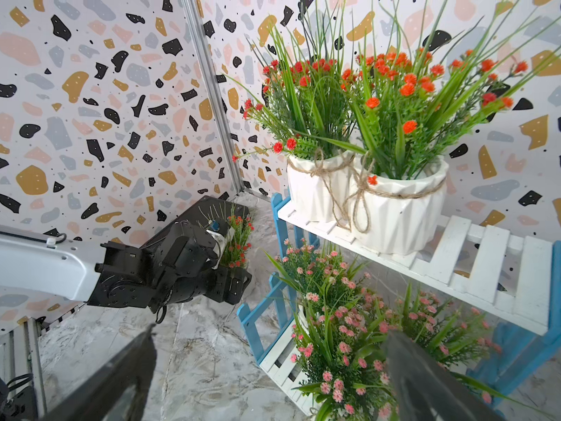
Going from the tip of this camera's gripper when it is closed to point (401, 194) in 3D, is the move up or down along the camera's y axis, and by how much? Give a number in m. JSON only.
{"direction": "up", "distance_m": 0.063}

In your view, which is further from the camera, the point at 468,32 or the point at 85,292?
the point at 468,32

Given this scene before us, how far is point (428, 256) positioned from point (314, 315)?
162 millimetres

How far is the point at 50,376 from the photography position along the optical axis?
0.48 metres

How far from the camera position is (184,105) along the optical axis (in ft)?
2.44

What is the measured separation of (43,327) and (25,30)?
0.67 m

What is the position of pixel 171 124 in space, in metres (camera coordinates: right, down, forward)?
(-0.349, -0.254, 0.734)

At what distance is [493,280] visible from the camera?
0.718 feet

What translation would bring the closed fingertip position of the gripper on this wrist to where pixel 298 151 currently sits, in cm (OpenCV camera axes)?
(2.0, -10.5, 14.1)

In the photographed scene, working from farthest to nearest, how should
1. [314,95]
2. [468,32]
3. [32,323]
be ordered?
1. [32,323]
2. [468,32]
3. [314,95]

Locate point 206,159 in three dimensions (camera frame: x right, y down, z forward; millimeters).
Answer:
(-276, -176, 860)

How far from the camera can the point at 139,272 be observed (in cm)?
30.1

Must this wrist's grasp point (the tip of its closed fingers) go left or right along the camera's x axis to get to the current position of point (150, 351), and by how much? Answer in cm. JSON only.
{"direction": "left", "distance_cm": 4.7}

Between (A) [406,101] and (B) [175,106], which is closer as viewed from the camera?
(A) [406,101]

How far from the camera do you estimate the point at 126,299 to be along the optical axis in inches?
11.82

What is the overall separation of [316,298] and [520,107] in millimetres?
407

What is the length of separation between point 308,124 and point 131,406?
0.23m

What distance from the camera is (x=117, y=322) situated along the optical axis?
0.56 meters

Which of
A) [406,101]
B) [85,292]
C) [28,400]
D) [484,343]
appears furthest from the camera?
[28,400]

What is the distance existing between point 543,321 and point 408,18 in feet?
1.41

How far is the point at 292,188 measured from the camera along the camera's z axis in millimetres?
305

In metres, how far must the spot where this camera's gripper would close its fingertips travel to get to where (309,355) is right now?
0.23

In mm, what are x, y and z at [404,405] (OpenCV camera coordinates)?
(43, 64, 85)

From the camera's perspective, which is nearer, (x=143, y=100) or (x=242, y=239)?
(x=242, y=239)

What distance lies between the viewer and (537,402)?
365mm

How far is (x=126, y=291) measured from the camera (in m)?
0.29

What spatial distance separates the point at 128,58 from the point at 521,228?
94.7 cm
